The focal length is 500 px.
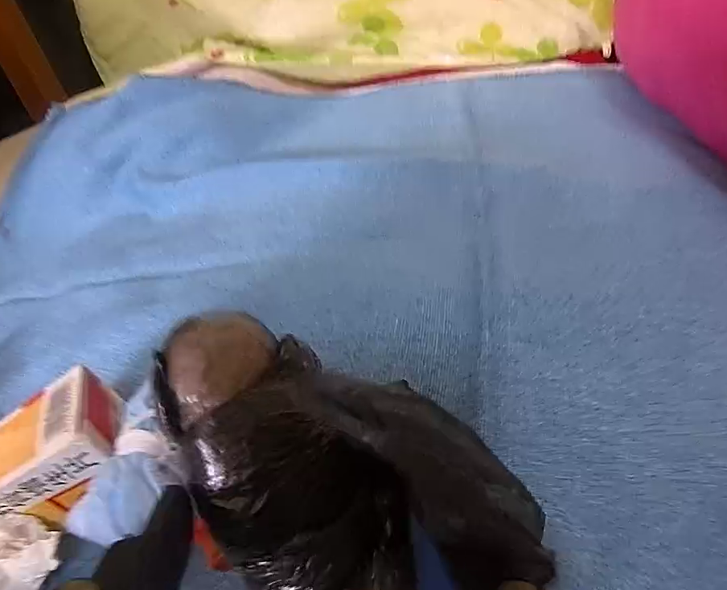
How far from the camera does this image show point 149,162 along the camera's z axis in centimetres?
42.9

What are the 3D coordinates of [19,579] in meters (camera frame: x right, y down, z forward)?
(-0.135, 0.111, 0.137)

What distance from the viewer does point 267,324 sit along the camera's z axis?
240 mm

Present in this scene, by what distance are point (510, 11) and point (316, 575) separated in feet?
2.074

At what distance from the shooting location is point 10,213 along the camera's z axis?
0.449m

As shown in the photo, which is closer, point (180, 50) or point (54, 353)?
point (54, 353)

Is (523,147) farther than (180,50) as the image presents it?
No

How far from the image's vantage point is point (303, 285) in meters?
0.255

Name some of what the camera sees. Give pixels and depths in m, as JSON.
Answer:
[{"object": "blue blanket", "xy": [607, 321], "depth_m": 0.189}]

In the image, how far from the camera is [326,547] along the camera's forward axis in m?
0.097

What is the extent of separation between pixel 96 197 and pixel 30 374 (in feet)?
0.747

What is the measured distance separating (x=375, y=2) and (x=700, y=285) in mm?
527

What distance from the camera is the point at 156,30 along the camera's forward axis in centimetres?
74.5

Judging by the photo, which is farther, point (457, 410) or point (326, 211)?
point (326, 211)

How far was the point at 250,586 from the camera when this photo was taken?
3.89 inches

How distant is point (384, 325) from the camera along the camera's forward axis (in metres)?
0.218

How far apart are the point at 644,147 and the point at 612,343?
19.7cm

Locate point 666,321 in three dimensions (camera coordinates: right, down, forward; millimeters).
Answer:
(130, 6, 183)
